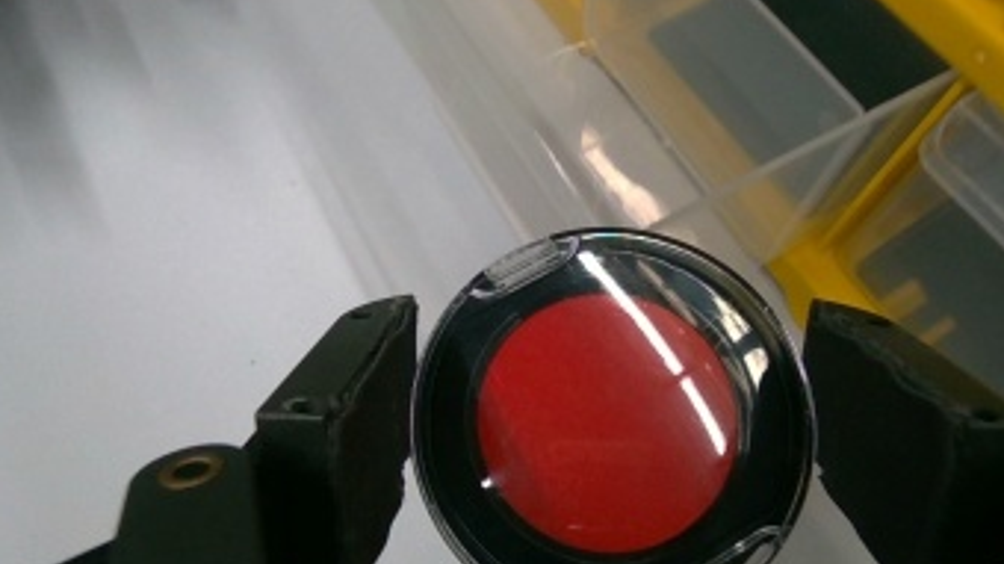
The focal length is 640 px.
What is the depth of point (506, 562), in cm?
7.8
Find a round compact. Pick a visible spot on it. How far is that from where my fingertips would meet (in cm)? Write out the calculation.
Where the fingertips would meet: at (596, 329), depth ≈ 11.2 cm
Round compact: at (612, 435), depth ≈ 8.3 cm
Forward = object depth − fingertip depth = 8.3 − 11.2 = -2.9 cm
Right of the fingertips ≈ 0.0 cm
Down from the fingertips ≈ 1.2 cm
Distance = √(forward² + right² + down²) = √((-2.9)² + 0.0² + 1.2²) = 3.1 cm
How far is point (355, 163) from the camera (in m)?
0.255
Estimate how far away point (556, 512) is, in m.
0.079
